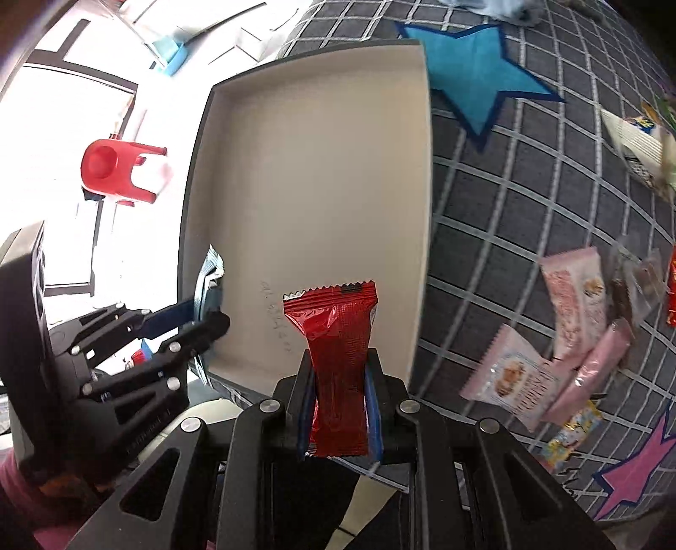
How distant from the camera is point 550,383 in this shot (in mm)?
188

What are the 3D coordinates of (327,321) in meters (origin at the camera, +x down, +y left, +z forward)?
(0.013, 0.005, 0.099)

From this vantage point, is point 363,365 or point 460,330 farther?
point 460,330

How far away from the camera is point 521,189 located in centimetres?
20.3

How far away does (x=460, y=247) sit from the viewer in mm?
237

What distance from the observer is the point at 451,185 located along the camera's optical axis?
0.233 metres

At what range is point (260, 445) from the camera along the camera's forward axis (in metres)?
0.057

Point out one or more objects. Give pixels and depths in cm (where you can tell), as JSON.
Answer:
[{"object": "red snack packet", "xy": [335, 338], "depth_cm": 9.9}, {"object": "blue packet", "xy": [208, 275]}, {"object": "red stool", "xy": [118, 169]}, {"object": "grey checked cloth", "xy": [506, 202], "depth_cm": 21.2}, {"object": "blue star", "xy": [472, 80]}, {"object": "pink star", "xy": [634, 469]}]

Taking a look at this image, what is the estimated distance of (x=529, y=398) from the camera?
0.655 feet

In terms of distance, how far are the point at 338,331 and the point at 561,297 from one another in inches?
9.28

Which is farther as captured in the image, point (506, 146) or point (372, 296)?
point (506, 146)

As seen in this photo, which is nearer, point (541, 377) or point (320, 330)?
point (320, 330)

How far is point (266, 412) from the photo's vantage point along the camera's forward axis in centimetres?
7.3

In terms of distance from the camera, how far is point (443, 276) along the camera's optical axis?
0.246 m

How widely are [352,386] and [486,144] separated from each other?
0.269 meters

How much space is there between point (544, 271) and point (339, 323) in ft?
0.755

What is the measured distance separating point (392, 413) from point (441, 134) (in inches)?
10.79

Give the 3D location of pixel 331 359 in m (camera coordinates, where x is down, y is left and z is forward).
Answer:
(0.028, 0.003, 0.100)
